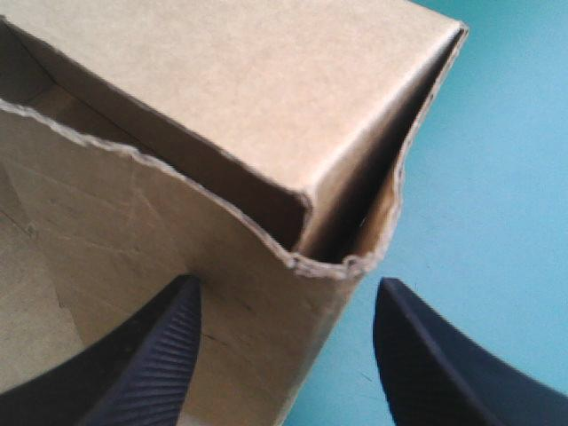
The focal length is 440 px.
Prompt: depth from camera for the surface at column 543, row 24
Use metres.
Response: 0.407 m

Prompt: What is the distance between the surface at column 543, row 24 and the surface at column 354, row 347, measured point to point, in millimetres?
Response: 352 mm

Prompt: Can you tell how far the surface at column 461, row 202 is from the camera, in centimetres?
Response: 31.0 cm

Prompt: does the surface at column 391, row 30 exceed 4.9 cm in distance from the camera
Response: Yes

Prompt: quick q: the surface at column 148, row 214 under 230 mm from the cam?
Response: Yes

